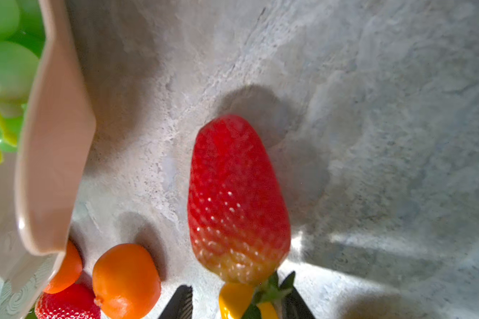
**Starting from the middle of the photo, should the arm slide left or right to touch the tangerine at (125, 279)?**
left

**Rebuilding this photo as paper cutout layers, should the tangerine at (125, 279) be placed in front of the strawberry at (240, 230)?**
no

**Taking the top-left corner as the origin, which would have the maximum y pixel coordinate, the tangerine at (125, 279) or the strawberry at (240, 230)?**
the tangerine

**Does the strawberry at (240, 230) fail to be nearer the lens than the tangerine at (125, 279)?**
no

**Picture this frame reflected across its horizontal center line. On which side of the strawberry at (240, 230), right or left, does the tangerine at (125, 279) land?**
left

**After a quarter turn clockwise of the image, which of the strawberry at (240, 230) or the tangerine at (125, 279) lies closer to the right edge?**
the strawberry

